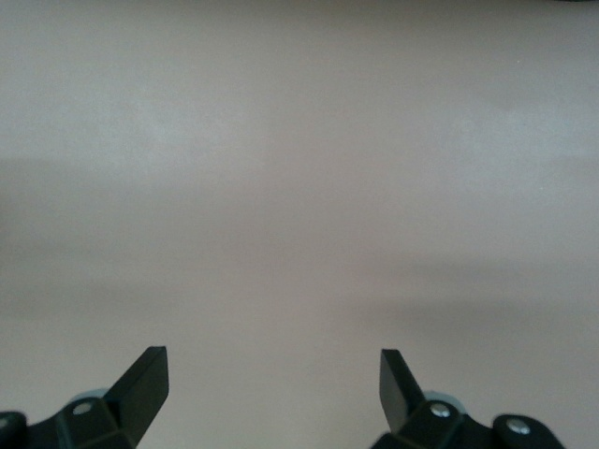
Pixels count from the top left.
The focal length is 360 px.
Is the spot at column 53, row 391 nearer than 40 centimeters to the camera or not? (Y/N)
N

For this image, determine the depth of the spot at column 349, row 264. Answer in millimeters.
573 millimeters

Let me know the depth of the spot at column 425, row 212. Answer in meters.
0.561 meters

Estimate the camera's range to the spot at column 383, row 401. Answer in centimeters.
14.0 centimeters

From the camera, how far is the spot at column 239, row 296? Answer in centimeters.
58.2 centimeters

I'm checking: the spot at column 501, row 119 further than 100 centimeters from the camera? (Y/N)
N

